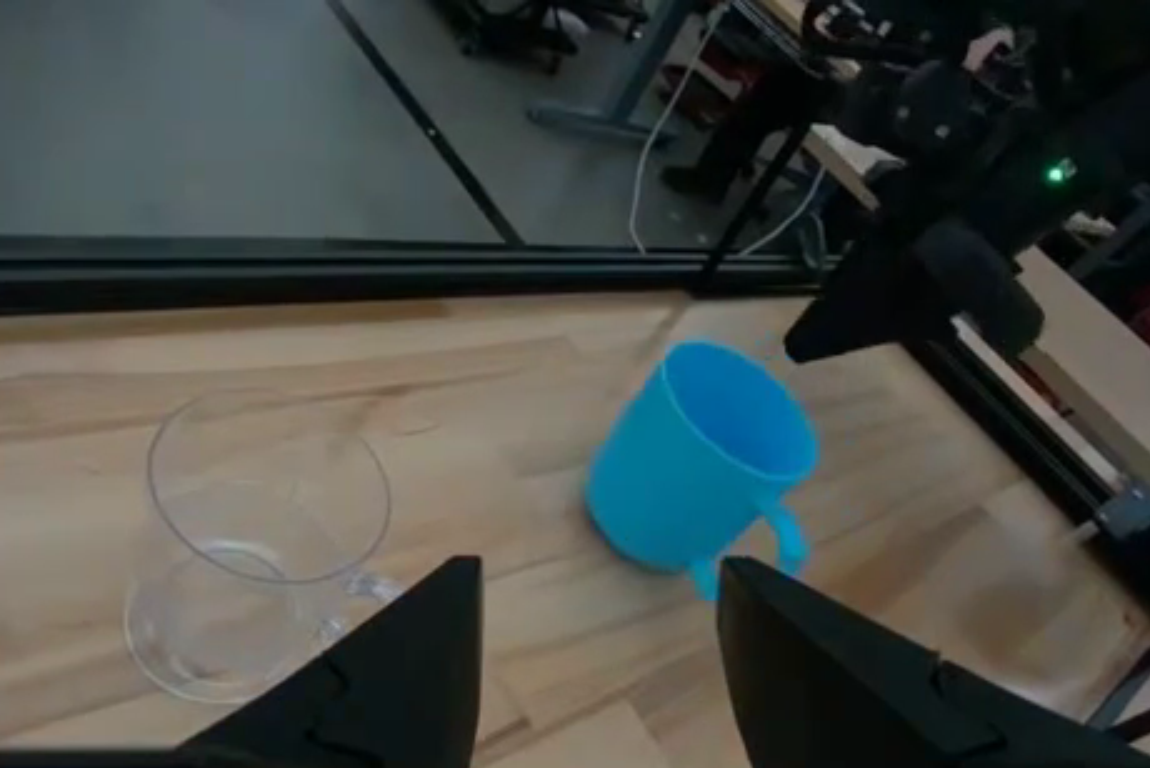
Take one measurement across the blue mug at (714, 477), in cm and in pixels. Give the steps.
Physical size ≈ 11.4 cm
Endpoints: (666, 571), (769, 371)
Apparent size = sqrt((769 - 666)^2 + (571 - 371)^2) = 225 px
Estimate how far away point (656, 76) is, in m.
3.387
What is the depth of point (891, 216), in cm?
38.2
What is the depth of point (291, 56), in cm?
237.1
